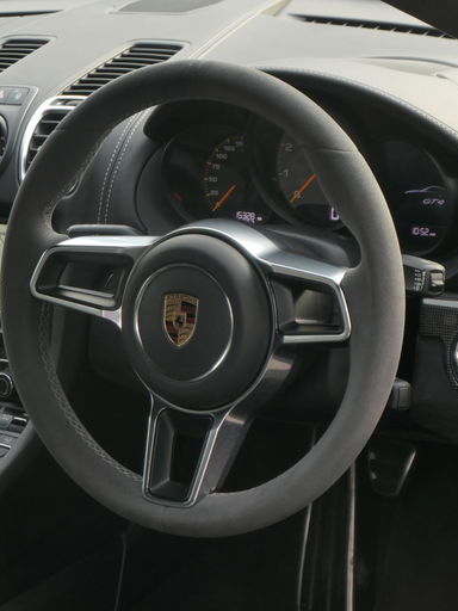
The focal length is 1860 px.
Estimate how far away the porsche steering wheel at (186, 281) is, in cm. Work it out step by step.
Edges: (195, 59), (195, 536)
Actual size ≈ 36.4 cm
Apparent size = 536 − 59 = 477 px
Depth = focal length × actual size ÷ apparent size = 1860 × 36.4 ÷ 477 = 141.9 cm
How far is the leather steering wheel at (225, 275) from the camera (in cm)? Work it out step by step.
Edges: (201, 62), (201, 536)
Actual size ≈ 36.3 cm
Apparent size = 536 − 62 = 474 px
Depth = focal length × actual size ÷ apparent size = 1860 × 36.3 ÷ 474 = 142.4 cm
